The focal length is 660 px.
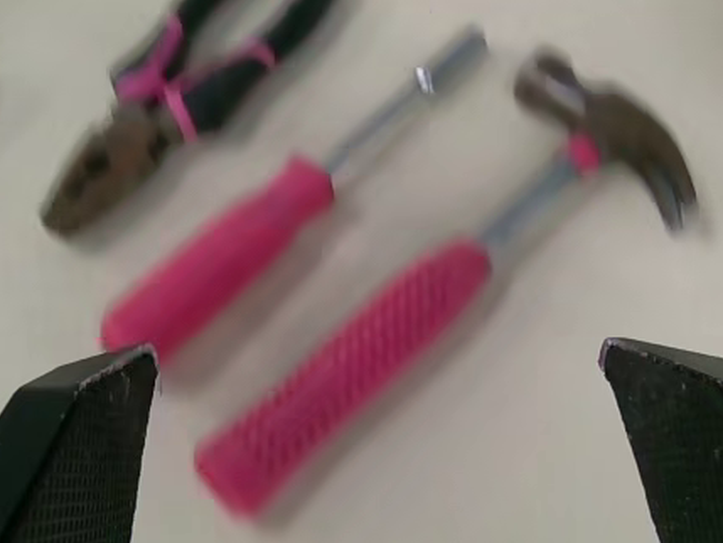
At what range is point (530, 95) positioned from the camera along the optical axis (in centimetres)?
23.3

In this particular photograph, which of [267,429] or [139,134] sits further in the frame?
[139,134]

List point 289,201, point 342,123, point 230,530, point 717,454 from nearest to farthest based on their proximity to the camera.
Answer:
point 717,454
point 230,530
point 289,201
point 342,123

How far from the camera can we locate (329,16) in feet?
0.90

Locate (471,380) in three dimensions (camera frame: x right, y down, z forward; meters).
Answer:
(0.032, 0.032, 0.193)

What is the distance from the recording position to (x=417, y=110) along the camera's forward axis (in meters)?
0.25

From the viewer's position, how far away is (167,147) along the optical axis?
232mm

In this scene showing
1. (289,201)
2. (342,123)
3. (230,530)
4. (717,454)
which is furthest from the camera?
(342,123)

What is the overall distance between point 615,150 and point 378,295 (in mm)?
92

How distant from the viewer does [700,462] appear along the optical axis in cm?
7.8

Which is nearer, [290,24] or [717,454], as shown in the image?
[717,454]

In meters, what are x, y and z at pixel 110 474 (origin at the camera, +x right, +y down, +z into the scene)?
(-0.031, 0.025, 0.077)

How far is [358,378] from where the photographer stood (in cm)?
18.2

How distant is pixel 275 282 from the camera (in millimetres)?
211

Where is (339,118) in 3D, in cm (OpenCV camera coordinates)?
(-0.8, -5.6, 24.7)

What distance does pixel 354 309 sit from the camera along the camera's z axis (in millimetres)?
207

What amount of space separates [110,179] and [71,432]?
16.8 centimetres

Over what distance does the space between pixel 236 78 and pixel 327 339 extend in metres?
0.11

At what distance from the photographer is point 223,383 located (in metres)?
0.19

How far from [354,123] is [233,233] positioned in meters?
0.07

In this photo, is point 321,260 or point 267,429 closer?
point 267,429

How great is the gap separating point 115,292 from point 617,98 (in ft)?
0.58

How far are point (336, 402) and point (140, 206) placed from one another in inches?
4.05
